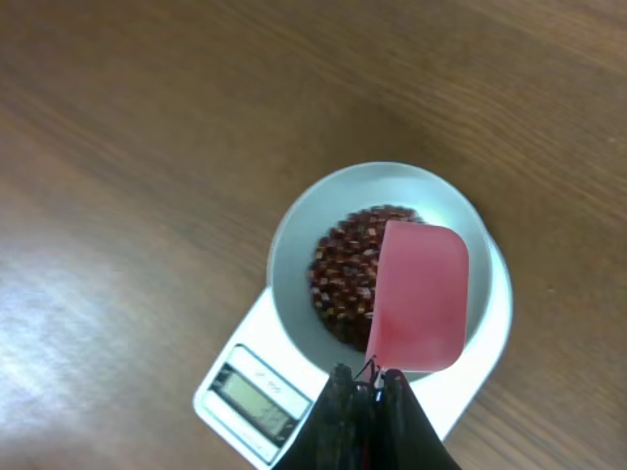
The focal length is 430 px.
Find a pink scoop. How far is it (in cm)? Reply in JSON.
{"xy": [418, 330], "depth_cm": 10.5}
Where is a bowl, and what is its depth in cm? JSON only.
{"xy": [380, 183], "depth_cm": 24.9}
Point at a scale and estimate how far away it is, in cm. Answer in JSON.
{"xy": [264, 383], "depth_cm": 29.0}
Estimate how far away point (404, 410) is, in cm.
7.2
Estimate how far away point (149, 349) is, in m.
0.329
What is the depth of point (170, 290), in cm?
33.4
